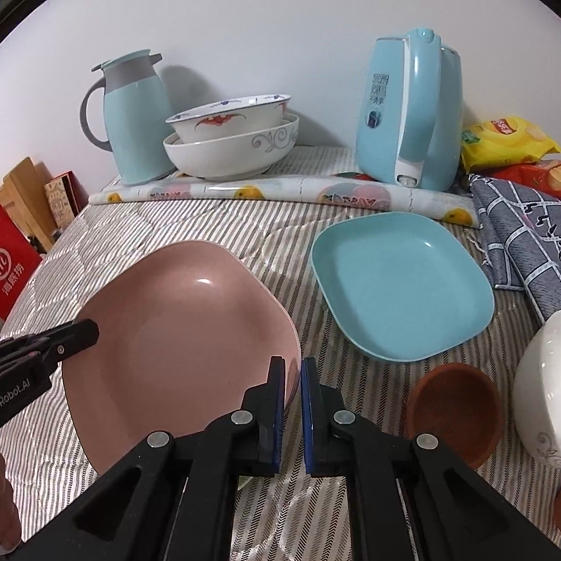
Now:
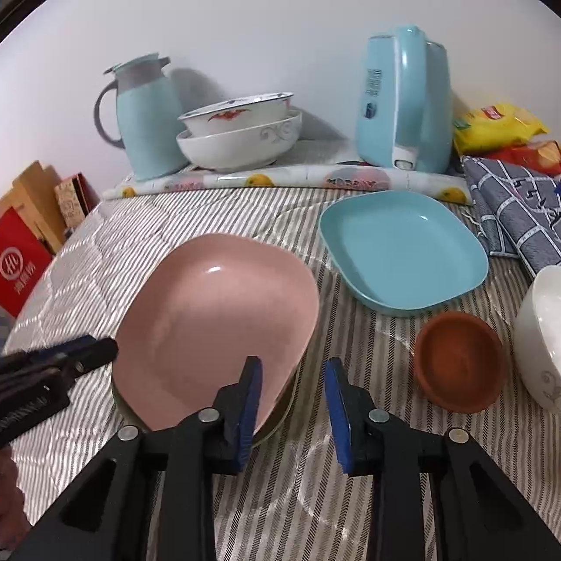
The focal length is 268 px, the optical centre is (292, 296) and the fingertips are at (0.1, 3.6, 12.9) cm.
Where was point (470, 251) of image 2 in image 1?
[475, 289]
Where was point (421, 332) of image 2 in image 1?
[417, 390]
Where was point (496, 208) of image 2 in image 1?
[505, 237]
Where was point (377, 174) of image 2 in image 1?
[377, 192]
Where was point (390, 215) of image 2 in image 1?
[390, 243]
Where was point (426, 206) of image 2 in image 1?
[430, 233]
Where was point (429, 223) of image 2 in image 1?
[432, 254]
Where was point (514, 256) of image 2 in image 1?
[520, 289]
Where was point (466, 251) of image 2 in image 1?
[471, 288]
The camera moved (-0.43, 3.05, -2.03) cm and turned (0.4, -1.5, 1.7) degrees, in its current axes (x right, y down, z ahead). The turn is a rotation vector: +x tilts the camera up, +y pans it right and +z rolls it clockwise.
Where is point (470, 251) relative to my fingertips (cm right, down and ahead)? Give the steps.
In image 1: (475, 289)
Lens distortion: too large to triangulate
Estimated depth ≈ 20.6 cm
Right of the camera ≈ 16.5 cm
Down from the camera ≈ -4.2 cm
Offset = (right, down, depth) − fingertips = (16.5, -4.2, 20.6) − (0.1, 3.6, 12.9) = (16.4, -7.8, 7.7) cm
Between the fingers? no
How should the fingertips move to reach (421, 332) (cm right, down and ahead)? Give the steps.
In image 1: (417, 390)
Lens distortion: too large to triangulate
Estimated depth ≈ 16.0 cm
Right of the camera ≈ 8.5 cm
Down from the camera ≈ 2.4 cm
Offset = (right, down, depth) − fingertips = (8.5, 2.4, 16.0) − (0.1, 3.6, 12.9) = (8.4, -1.2, 3.1) cm
Between the fingers? no
